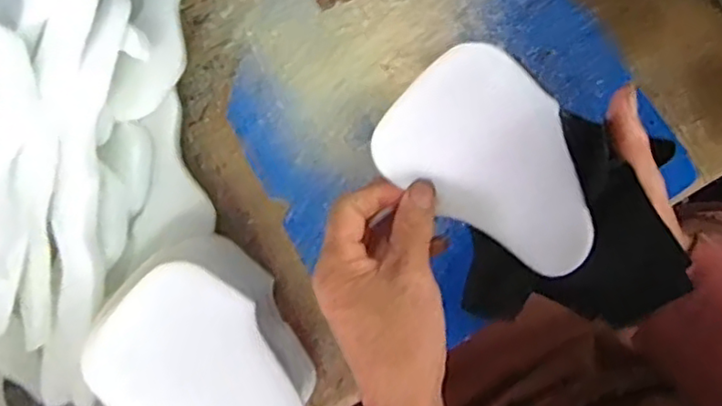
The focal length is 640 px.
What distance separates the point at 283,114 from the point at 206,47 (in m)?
0.10

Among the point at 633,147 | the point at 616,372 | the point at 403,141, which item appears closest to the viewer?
the point at 633,147

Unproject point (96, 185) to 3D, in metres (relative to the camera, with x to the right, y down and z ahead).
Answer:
(-0.186, -0.015, 0.503)

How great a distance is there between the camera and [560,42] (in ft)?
1.67

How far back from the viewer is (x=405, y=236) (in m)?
0.37

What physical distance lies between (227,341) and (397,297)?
151mm

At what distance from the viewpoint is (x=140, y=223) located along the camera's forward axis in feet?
1.72

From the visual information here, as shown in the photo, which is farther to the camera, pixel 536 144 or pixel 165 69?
pixel 165 69

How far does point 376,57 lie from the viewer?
530 millimetres

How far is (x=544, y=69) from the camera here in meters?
0.51

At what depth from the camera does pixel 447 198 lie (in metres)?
0.38

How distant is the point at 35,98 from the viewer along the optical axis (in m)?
0.46

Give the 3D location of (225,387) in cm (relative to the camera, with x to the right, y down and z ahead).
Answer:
(-8.4, 11.8, 45.5)

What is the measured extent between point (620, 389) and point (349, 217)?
26.7 centimetres

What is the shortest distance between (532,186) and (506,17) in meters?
0.22

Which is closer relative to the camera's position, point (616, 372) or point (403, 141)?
point (403, 141)

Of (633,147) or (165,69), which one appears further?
(165,69)

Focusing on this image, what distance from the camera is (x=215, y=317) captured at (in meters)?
0.45

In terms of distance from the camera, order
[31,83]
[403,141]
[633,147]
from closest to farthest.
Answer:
1. [633,147]
2. [403,141]
3. [31,83]

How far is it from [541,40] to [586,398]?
28.8 cm

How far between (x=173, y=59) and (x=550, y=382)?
39.7 centimetres

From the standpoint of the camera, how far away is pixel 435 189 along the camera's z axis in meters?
0.39

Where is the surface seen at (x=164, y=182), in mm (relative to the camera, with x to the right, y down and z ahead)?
(-148, -17, 530)
